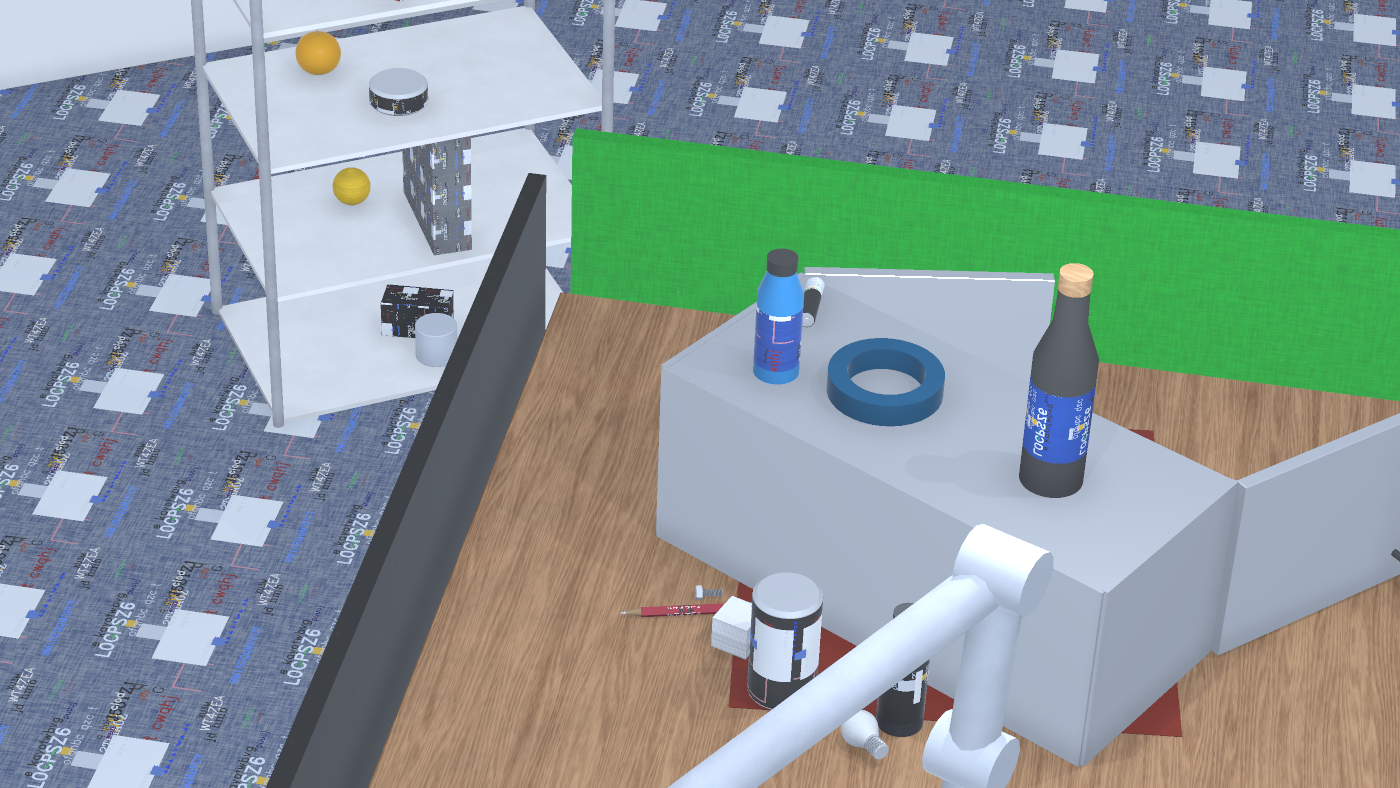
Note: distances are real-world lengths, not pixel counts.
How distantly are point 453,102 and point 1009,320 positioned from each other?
5.055ft

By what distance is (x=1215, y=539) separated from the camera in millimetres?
2987

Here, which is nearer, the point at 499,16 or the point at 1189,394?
the point at 1189,394

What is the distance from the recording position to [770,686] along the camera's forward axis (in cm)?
298.5

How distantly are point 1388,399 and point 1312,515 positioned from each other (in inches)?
22.33

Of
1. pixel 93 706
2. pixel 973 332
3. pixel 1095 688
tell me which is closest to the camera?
pixel 1095 688

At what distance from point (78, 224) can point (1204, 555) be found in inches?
103.60

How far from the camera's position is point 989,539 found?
258.2 cm

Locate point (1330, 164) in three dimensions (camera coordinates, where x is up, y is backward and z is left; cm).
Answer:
(39.0, -540.1, -107.1)

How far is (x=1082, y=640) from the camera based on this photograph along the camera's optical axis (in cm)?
287.7

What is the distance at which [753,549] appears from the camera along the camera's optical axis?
312.4cm

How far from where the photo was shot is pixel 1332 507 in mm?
3068

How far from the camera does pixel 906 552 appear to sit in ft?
9.775

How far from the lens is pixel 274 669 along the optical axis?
4256 mm

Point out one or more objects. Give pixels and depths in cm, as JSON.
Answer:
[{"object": "battery", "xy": [812, 300], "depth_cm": 316.4}]

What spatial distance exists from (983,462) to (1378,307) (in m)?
0.732

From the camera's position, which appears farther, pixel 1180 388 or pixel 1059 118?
pixel 1059 118

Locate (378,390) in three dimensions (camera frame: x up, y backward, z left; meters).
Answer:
(0.005, -4.765, 0.482)
